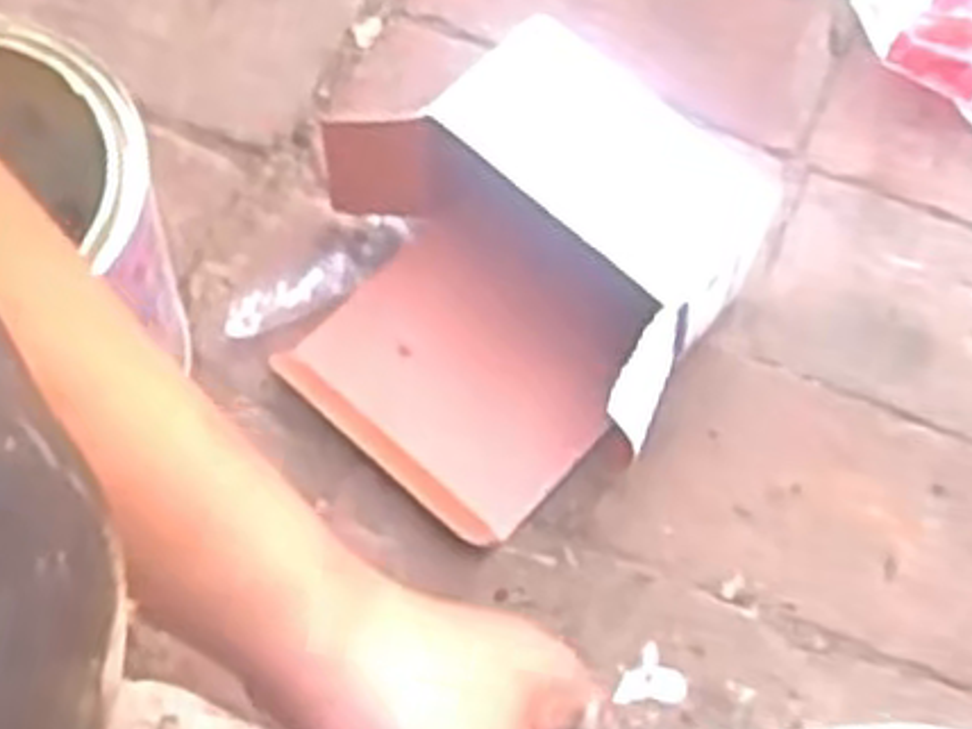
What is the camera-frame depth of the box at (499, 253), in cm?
69.8
